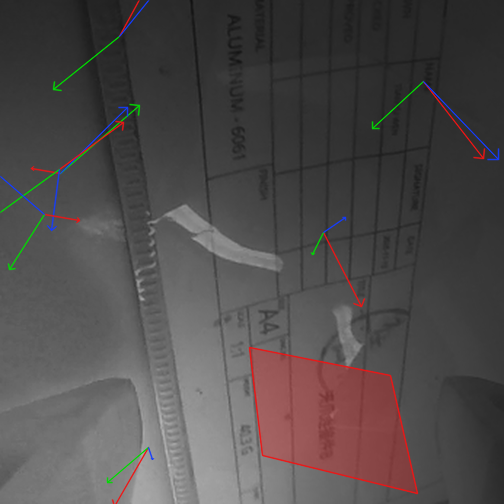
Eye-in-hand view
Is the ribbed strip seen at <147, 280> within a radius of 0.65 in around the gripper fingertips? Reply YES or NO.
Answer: NO
